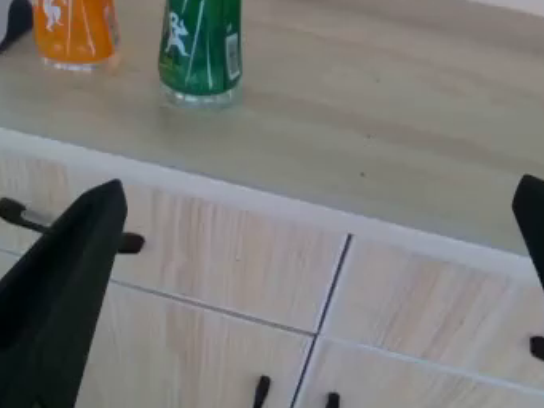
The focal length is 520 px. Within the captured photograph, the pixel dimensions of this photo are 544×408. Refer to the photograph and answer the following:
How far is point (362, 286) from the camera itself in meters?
0.431

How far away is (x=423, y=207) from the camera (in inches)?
15.95

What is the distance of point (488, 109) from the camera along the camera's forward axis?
526 mm

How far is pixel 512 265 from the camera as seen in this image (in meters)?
0.389

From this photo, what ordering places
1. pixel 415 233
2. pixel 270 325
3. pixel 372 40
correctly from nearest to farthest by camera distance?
pixel 415 233 < pixel 270 325 < pixel 372 40

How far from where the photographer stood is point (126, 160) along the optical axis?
1.272ft

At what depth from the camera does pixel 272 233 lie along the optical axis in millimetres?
409

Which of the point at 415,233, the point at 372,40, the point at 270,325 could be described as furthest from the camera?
the point at 372,40

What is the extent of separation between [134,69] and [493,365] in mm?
424

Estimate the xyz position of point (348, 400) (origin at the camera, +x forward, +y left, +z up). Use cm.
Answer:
(54.3, -8.0, -20.6)

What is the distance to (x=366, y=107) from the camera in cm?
49.5

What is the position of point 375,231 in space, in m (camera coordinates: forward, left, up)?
(0.391, -0.078, -0.021)

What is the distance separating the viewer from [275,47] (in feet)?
1.814

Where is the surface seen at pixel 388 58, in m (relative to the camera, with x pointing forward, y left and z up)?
(0.574, -0.127, 0.159)

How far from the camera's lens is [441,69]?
573 mm

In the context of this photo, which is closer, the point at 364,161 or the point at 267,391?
the point at 364,161

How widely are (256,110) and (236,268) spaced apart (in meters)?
0.137

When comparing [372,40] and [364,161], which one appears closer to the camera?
[364,161]

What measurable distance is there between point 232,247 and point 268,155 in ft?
0.262

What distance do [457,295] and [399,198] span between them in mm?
96

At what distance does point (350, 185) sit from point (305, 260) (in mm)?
70

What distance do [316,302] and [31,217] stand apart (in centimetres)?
25.5
